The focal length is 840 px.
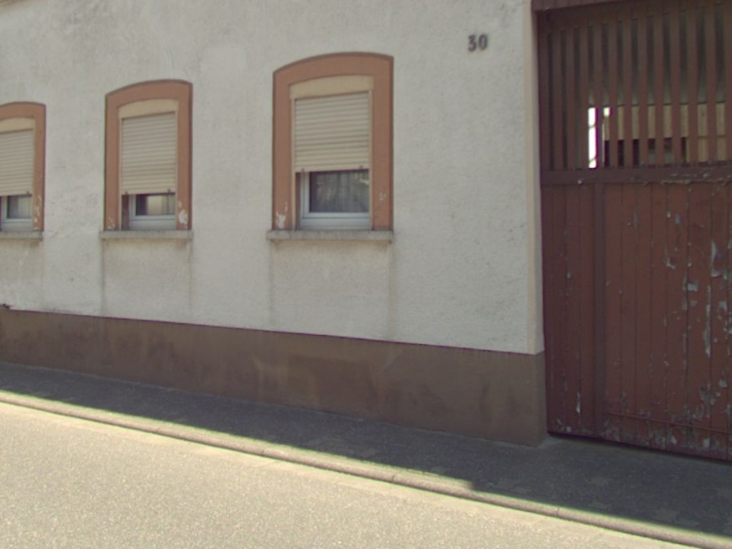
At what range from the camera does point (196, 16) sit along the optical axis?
777 centimetres

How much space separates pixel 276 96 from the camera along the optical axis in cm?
738

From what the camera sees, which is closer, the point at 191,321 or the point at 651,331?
the point at 651,331

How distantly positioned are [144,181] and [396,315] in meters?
2.98

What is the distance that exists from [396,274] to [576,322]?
4.45 ft

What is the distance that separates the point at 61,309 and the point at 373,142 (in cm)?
400

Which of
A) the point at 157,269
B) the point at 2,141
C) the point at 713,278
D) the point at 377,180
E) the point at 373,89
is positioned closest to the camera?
the point at 713,278

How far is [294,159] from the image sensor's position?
7355mm

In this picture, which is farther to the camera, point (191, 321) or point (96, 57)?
point (96, 57)

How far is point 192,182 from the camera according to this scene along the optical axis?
7.83 meters

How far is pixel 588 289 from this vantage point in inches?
260

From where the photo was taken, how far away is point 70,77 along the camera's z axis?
8.55m

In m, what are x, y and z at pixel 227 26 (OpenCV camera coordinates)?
(-1.28, -2.25, 7.59)

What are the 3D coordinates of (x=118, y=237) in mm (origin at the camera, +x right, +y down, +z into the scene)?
(-2498, -354, 8214)

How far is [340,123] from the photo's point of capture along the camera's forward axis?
711cm

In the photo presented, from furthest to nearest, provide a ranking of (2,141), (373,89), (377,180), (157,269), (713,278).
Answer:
(2,141), (157,269), (377,180), (373,89), (713,278)

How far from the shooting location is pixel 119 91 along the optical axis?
823cm

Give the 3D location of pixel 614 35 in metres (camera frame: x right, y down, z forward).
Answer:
(2.05, -1.97, 7.40)

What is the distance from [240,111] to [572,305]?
128 inches

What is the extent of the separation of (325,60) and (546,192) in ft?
6.88

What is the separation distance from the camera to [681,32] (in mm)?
6285

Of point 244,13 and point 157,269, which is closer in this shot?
point 244,13

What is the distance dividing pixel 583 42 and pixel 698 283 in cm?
268
